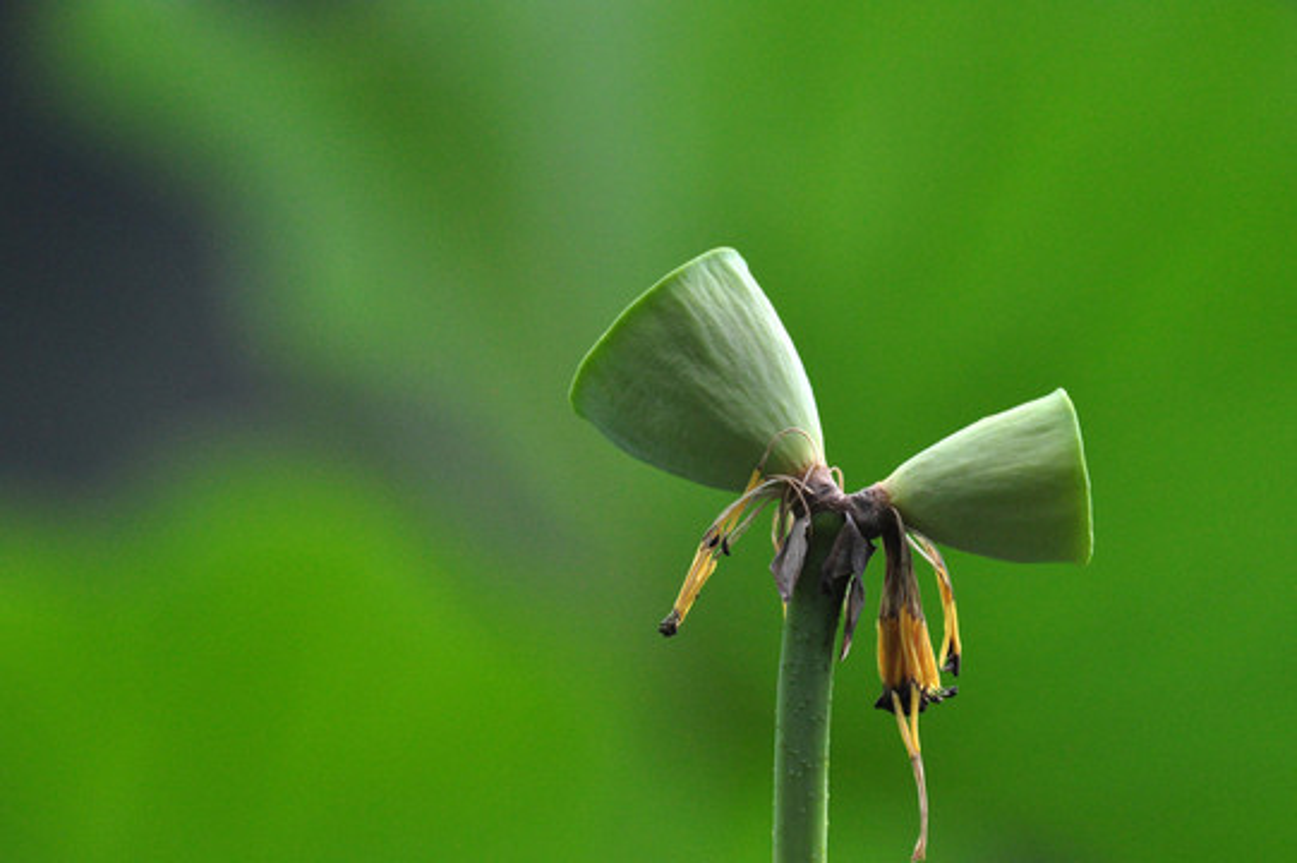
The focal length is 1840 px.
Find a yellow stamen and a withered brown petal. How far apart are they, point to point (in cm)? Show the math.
Yellow stamen: pixel (708, 554), depth ≈ 32.5 cm
Withered brown petal: pixel (792, 557), depth ≈ 29.9 cm
Offset in the image plane ≈ 1.3 cm
Depth offset = 32.5 − 29.9 = 2.6 cm
Straight-line distance = √(offset in the image plane² + depth offset²) = √(1.3² + 2.6²) = 2.9 cm
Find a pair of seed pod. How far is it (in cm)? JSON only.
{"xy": [768, 418], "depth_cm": 31.6}
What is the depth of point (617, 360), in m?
0.310
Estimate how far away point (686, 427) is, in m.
0.316
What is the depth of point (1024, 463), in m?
0.302
